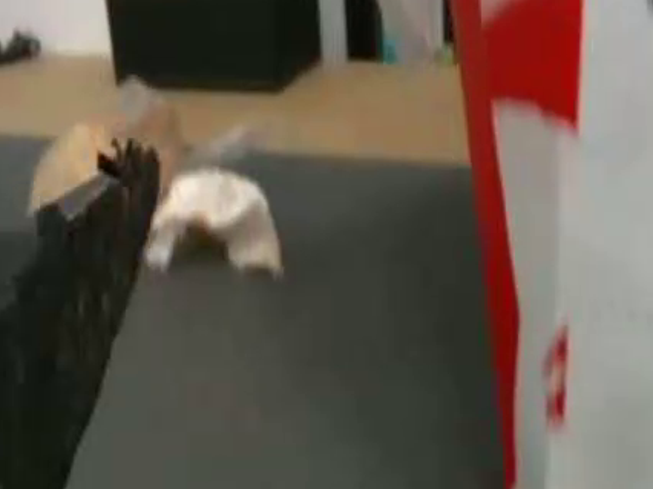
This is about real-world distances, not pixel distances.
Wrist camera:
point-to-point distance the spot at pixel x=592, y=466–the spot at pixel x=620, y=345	1.2 inches
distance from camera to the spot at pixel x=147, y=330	16.9 inches
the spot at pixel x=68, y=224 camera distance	3.9 inches
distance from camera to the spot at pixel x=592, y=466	8.2 inches
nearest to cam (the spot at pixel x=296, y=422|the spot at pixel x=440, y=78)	the spot at pixel x=296, y=422
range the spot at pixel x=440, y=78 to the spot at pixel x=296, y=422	18.3 inches
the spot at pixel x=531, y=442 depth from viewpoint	8.9 inches
